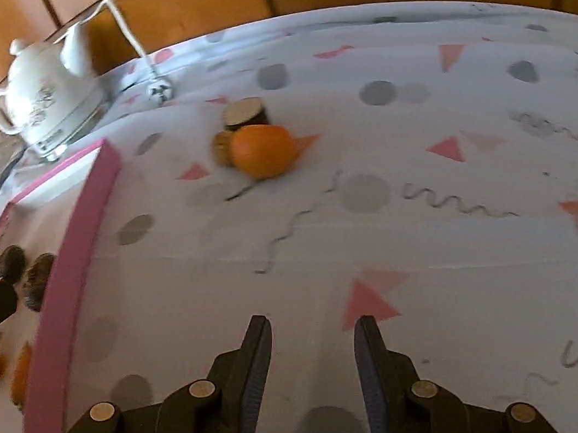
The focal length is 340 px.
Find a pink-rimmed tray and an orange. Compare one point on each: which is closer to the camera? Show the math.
Pink-rimmed tray: pixel (56, 215), depth ≈ 26.9 cm
Orange: pixel (263, 150), depth ≈ 20.2 cm
Comparison: 20.2 < 26.9
Closer: orange
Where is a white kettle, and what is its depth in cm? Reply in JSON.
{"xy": [53, 94], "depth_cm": 32.7}
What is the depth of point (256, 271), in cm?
17.7
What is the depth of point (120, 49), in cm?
42.7
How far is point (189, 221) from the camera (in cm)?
21.1
